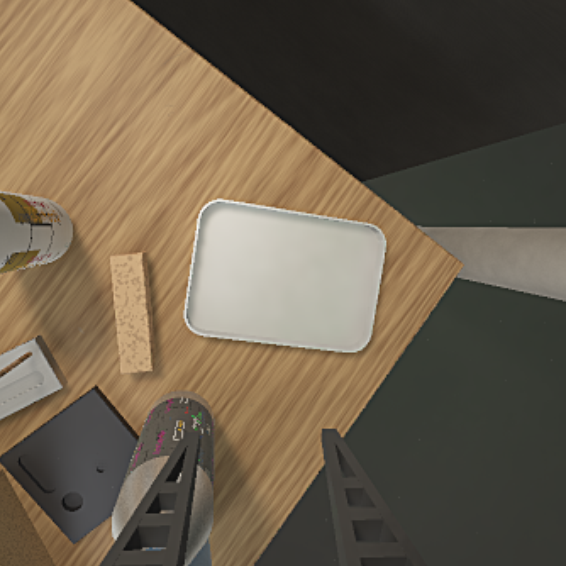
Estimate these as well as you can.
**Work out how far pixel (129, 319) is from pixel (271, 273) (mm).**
122mm

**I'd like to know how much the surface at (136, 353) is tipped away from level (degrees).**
0°

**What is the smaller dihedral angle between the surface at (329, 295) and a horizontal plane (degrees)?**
0°

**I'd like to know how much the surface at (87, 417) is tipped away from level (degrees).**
0°

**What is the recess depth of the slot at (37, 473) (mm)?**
3mm

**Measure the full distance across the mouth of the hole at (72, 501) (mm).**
17mm

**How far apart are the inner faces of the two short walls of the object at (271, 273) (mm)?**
158mm

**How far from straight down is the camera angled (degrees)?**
12°

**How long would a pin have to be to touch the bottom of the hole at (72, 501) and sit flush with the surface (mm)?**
5mm

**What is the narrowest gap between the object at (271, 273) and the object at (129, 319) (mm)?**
27mm

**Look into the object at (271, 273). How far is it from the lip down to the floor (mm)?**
13mm

